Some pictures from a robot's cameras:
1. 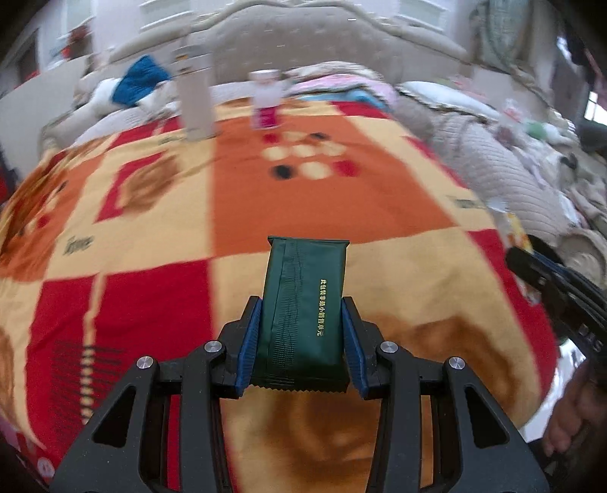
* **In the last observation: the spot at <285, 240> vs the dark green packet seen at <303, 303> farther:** The spot at <285, 240>.
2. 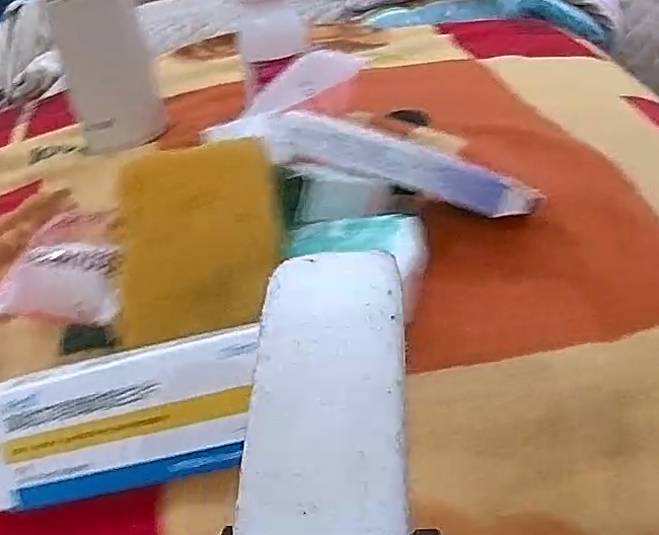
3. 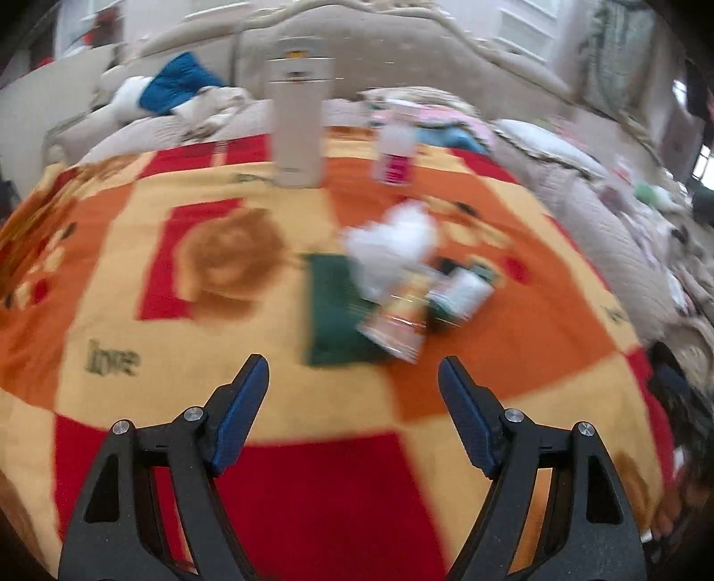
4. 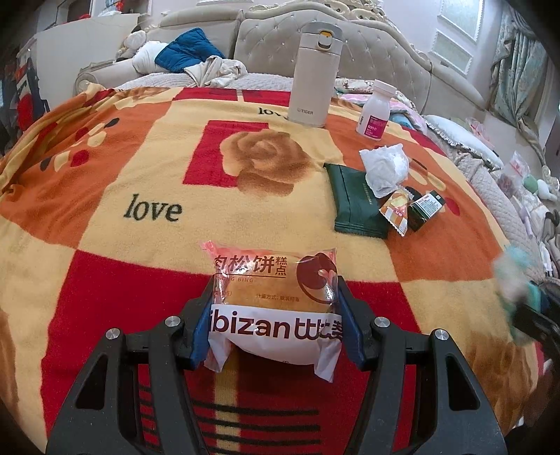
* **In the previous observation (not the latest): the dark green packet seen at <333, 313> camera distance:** 18cm.
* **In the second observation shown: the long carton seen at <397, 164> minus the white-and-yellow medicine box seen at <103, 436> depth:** 9cm.
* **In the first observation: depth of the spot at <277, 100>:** 34cm.
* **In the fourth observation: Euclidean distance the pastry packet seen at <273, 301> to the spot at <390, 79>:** 169cm.
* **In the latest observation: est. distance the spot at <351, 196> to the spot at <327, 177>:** 4cm.
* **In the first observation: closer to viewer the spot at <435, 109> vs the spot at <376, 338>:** The spot at <376, 338>.
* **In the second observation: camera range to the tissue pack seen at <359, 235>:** 27cm.
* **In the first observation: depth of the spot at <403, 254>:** 19cm.
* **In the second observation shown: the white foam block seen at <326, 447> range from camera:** 10cm.
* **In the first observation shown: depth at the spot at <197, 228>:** 21cm.
